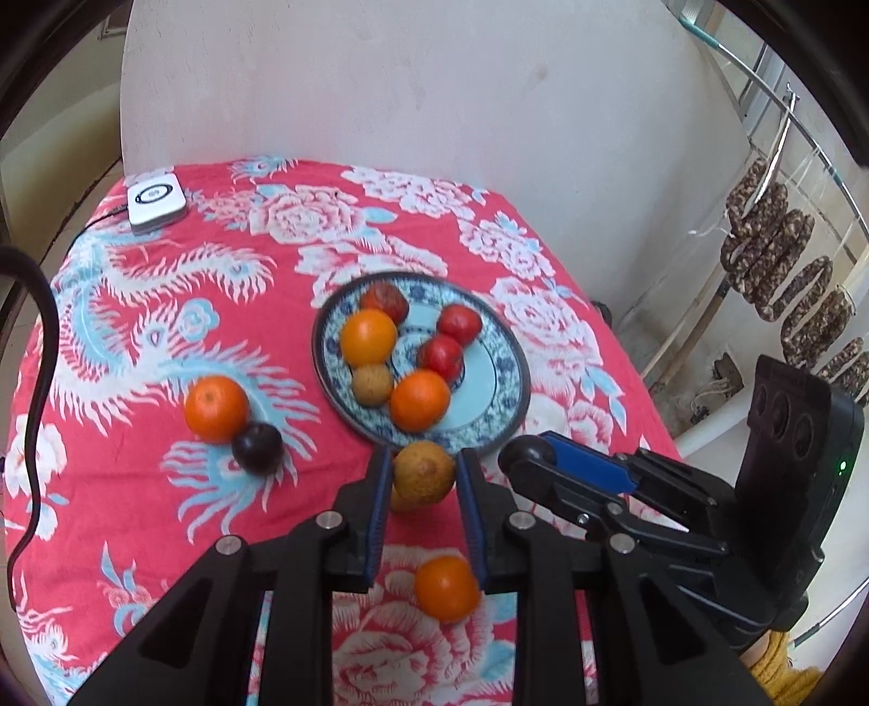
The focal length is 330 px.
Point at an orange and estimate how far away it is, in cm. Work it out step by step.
Pixel: (421, 398)
Opposite edges: (392, 419), (446, 382)
Span in the image = sqrt((446 - 392)^2 + (419 - 382)^2) = 65 px
Real span ≈ 3.4 cm
Depth = focal length * real span / span in the image = 330 * 3.4 / 65 = 17.3 cm
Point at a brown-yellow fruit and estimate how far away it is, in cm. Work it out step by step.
Pixel: (372, 383)
Opposite edges: (351, 386), (394, 386)
Span in the image = 394 - 351 = 43 px
Real span ≈ 2.3 cm
Depth = focal length * real span / span in the image = 330 * 2.3 / 43 = 17.7 cm
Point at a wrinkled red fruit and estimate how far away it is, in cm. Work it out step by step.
Pixel: (439, 354)
Opposite edges: (422, 345), (461, 368)
Span in the image = sqrt((461 - 422)^2 + (368 - 345)^2) = 45 px
Real span ≈ 2.7 cm
Depth = focal length * real span / span in the image = 330 * 2.7 / 45 = 19.8 cm
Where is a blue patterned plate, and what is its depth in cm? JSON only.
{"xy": [493, 385], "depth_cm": 22.8}
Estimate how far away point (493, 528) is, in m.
0.077
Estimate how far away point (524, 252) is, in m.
0.379
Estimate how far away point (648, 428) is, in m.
0.274
